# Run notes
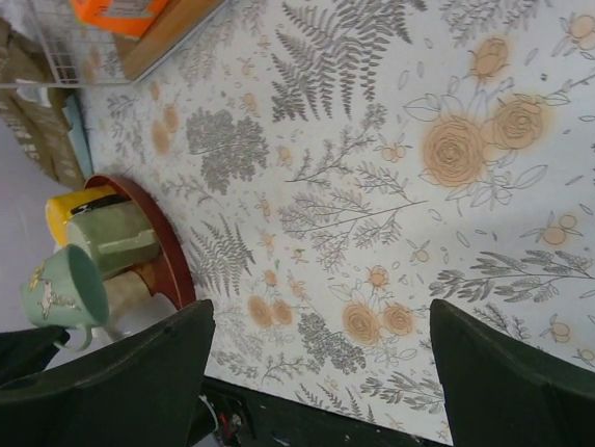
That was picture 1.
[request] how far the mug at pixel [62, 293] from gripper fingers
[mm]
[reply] Around 358 mm
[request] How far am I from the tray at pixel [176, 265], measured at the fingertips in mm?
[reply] Around 423 mm
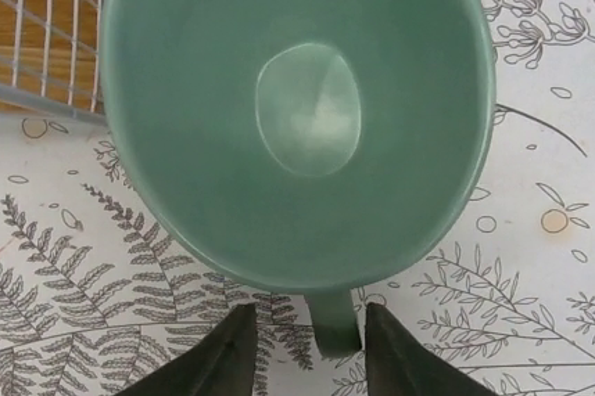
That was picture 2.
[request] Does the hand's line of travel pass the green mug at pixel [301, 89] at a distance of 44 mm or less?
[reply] Yep
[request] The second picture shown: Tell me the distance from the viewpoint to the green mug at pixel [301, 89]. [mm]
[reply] Around 177 mm
